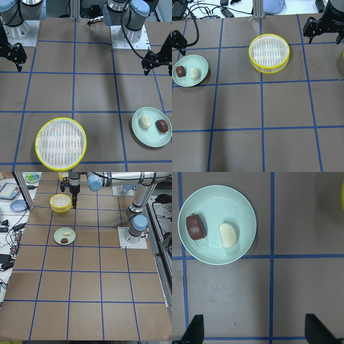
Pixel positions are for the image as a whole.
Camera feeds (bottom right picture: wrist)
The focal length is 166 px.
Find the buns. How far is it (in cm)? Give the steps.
Pixel: (228, 235)
Endpoints: (226, 223), (230, 247)
Apparent span = √((230 − 226)² + (247 − 223)²) = 24 px
Actual span ≈ 6.1 cm
Distance from the camera = focal length × actual span ÷ apparent span = 166 × 6.1 ÷ 24 = 42.2 cm
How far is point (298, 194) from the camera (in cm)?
43.3
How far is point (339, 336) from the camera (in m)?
0.47
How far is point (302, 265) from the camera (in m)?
0.46
